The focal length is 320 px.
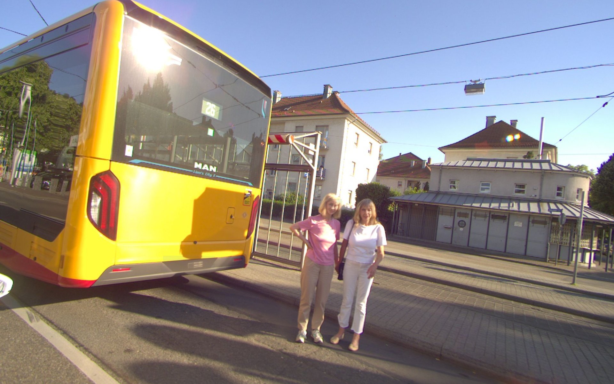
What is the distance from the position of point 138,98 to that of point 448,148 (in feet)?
131

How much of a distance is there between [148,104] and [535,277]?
43.0 feet

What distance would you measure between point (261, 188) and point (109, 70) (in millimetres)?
2438

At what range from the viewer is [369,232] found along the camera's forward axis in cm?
354

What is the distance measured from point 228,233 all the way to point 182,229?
754 mm

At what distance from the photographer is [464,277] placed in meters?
8.64

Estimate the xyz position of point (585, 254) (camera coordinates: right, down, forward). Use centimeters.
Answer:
(1666, 310, 1896)

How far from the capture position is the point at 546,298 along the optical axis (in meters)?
7.24

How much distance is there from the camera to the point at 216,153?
13.2 ft

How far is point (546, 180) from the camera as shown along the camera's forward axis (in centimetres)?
1999

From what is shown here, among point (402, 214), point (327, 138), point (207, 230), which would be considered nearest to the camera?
point (207, 230)

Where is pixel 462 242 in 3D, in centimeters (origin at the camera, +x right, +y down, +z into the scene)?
(1001, 259, 2052)

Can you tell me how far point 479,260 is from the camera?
15.0 meters

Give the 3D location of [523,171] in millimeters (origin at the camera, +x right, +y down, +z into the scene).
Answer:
(14090, -1811, 20623)

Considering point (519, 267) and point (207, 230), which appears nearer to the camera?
point (207, 230)

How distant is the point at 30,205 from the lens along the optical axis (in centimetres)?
353

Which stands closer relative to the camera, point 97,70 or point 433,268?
point 97,70

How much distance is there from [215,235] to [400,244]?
15.0m

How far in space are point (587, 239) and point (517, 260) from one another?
540 centimetres

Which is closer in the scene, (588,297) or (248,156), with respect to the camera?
(248,156)

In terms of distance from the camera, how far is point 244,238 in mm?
4670

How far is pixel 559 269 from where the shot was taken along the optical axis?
16.3 m

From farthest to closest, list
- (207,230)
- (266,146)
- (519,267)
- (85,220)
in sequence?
(519,267), (266,146), (207,230), (85,220)
